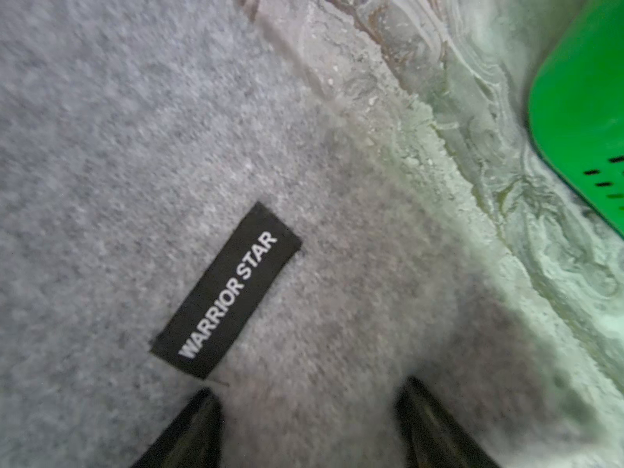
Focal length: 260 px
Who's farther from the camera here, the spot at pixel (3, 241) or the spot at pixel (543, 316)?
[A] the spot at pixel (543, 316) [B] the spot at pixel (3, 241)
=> A
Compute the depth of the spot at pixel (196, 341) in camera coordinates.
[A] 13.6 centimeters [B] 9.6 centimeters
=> B
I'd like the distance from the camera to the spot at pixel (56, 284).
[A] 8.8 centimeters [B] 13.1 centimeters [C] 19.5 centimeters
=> A
